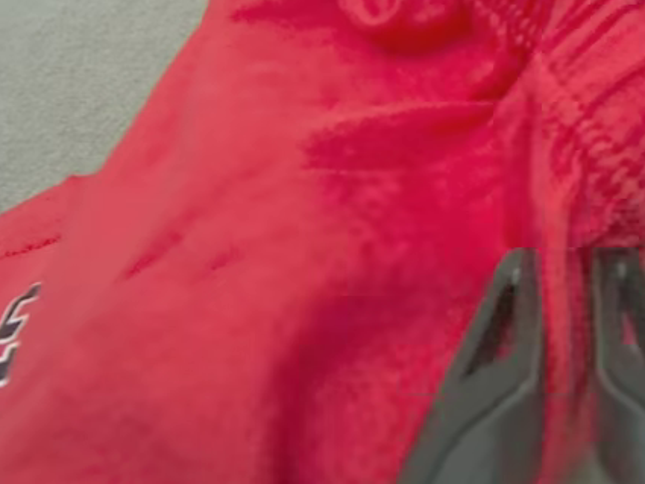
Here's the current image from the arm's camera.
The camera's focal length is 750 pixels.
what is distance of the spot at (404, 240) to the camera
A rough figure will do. 11 centimetres
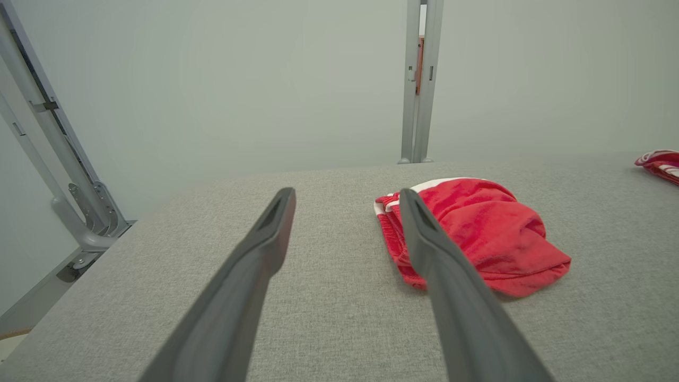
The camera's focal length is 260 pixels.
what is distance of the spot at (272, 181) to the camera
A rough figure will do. 46 centimetres
